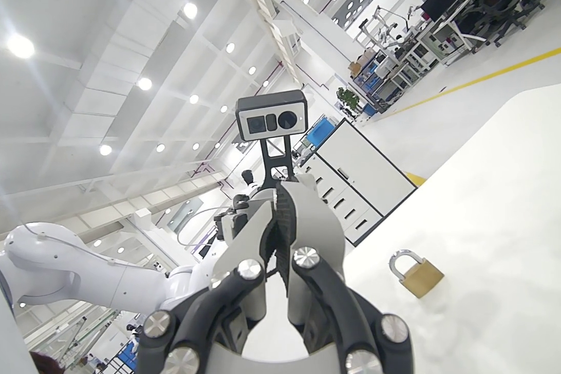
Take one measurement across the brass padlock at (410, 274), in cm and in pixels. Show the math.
Physical size ~ 4.1 cm
Endpoints: (402, 284), (424, 259)
Size in the image = sqrt((424 - 402)**2 + (284 - 259)**2) = 33 px
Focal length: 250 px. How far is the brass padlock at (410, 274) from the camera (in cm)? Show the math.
Depth = focal length * physical size / size in the image = 250 * 4.1 / 33 = 31.1 cm
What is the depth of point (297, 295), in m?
0.09
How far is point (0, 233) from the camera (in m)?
3.19
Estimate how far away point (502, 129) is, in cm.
40.3
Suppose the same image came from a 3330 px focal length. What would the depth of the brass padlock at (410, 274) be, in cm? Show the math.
Depth = focal length * physical size / size in the image = 3330 * 4.1 / 33 = 413.7 cm
